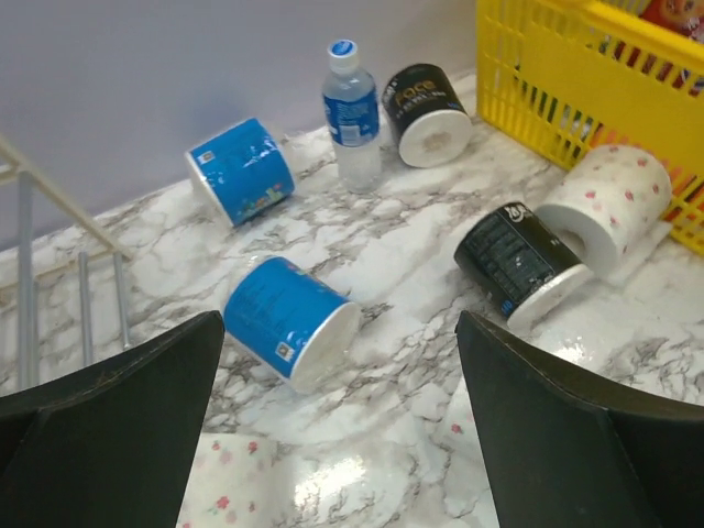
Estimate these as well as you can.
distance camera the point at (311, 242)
From the viewpoint of this photo, the point at (311, 242) is 58.2 centimetres away.
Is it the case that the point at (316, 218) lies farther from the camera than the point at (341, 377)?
yes
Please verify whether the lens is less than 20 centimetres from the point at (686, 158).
no
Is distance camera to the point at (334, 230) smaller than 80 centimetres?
yes
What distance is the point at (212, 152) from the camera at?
From the lens, the point at (212, 152) is about 53.2 centimetres away.
